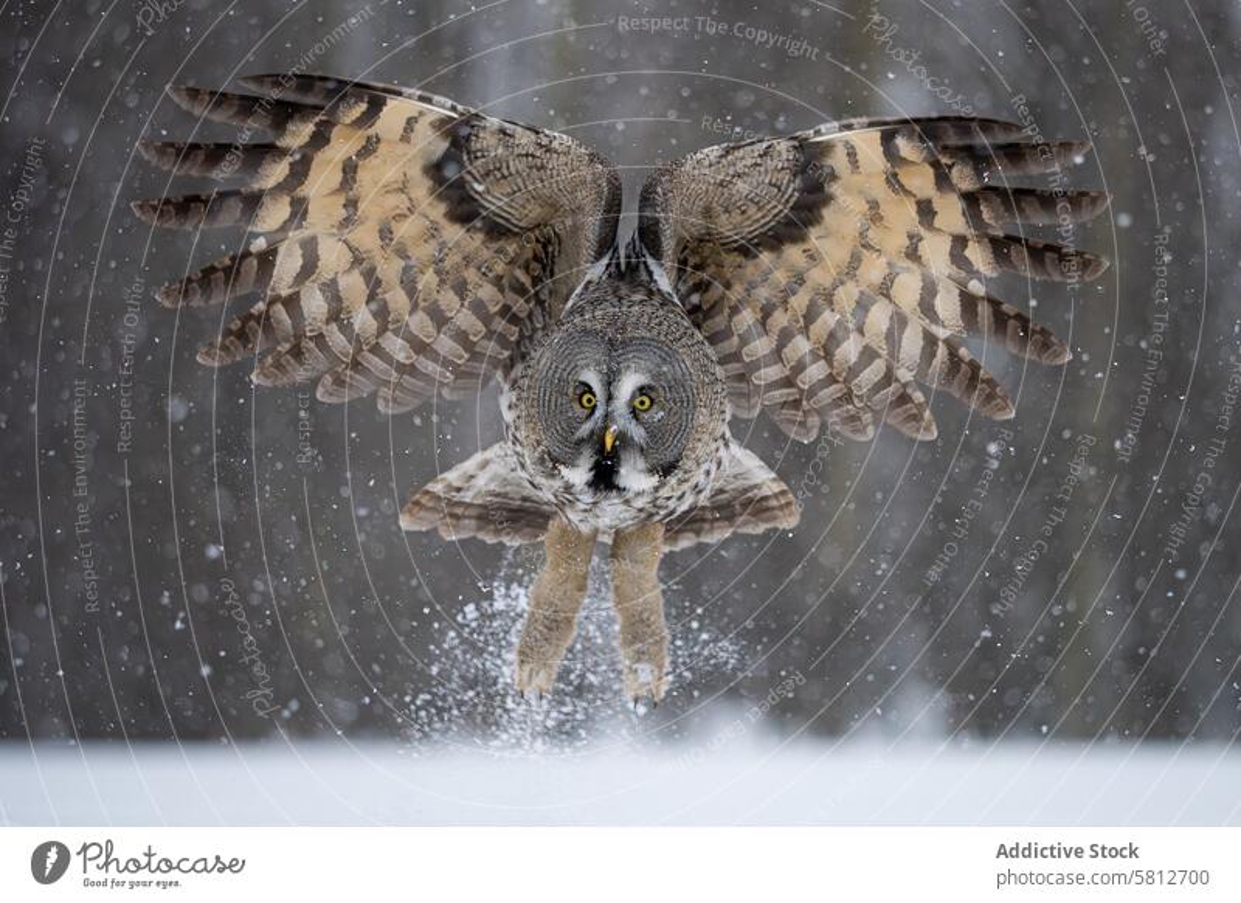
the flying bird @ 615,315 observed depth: 191.3 centimeters
